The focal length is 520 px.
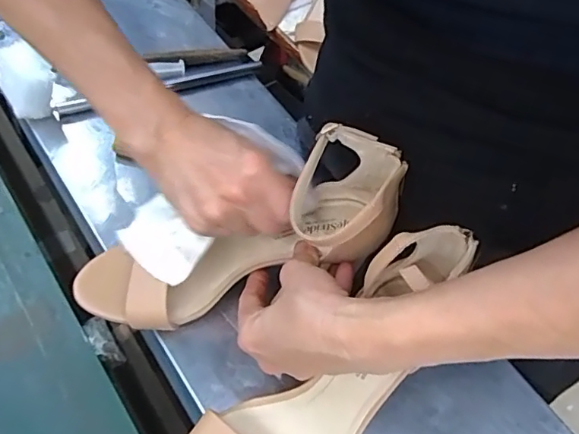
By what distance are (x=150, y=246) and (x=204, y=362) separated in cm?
9.8

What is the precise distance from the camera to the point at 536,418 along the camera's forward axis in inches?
16.02

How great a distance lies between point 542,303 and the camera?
0.221 metres

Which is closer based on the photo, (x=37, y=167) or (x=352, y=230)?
(x=352, y=230)

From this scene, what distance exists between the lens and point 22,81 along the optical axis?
1.537 feet

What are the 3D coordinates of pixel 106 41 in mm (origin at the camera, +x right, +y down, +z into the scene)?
(-115, -111, 328)

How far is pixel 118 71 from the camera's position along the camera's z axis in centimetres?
33.2

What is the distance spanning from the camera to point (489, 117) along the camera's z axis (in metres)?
0.293

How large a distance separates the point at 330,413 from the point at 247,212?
14.7 centimetres

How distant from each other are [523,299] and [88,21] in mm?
291

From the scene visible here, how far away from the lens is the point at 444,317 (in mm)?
241

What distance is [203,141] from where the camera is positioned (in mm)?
347

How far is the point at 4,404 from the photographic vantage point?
0.399 meters

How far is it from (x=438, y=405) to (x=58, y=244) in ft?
1.466

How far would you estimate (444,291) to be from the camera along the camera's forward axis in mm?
246

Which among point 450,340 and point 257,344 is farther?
point 257,344

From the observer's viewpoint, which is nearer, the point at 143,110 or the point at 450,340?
the point at 450,340

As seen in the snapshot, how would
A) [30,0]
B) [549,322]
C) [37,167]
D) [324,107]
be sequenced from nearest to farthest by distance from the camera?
[549,322]
[30,0]
[324,107]
[37,167]

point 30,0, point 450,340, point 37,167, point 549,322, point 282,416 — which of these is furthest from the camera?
point 37,167

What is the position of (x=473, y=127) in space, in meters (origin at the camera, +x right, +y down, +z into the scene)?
(0.106, -0.052, 0.302)

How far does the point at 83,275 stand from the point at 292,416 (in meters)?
0.187

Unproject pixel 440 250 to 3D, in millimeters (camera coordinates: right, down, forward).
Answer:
(93, 20, 320)

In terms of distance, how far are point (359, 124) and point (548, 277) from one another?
0.162 m
